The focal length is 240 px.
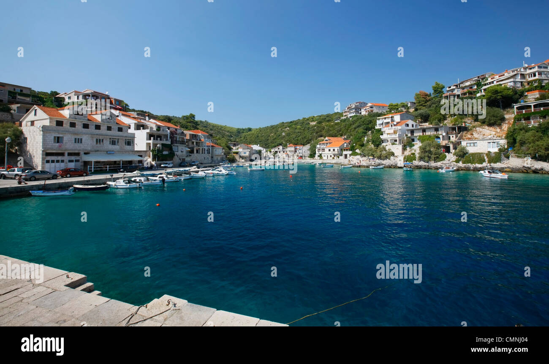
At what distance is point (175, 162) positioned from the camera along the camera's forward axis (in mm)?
59969

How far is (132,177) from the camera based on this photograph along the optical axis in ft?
118

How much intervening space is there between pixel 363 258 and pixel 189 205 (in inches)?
681

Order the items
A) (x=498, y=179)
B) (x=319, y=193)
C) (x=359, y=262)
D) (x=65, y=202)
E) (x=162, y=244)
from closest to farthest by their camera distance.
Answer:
(x=359, y=262), (x=162, y=244), (x=65, y=202), (x=319, y=193), (x=498, y=179)

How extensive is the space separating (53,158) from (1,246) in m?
27.7

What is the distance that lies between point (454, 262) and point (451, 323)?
4857 mm

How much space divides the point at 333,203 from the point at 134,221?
17366 millimetres

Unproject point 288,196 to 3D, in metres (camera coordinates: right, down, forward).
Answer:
(1.67, 1.72, 27.98)

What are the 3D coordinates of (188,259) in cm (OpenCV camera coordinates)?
(-398, 360, 1102)

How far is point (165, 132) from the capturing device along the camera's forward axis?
55.8 meters

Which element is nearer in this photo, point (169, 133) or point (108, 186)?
point (108, 186)

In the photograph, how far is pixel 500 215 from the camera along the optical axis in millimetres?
18062

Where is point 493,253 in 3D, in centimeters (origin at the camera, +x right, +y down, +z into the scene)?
(1058, 346, 1146)

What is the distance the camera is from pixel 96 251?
11.8 metres

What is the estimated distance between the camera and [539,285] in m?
8.62

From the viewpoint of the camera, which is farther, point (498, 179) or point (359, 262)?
point (498, 179)

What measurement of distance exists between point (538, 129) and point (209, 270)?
62.0m

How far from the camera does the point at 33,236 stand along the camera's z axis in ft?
44.4

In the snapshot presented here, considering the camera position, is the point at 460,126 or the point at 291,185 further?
the point at 460,126

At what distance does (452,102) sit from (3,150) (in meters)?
95.9

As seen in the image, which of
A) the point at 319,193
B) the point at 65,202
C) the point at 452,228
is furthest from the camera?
the point at 319,193

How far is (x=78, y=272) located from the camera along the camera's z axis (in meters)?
9.46

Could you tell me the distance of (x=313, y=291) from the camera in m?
8.42
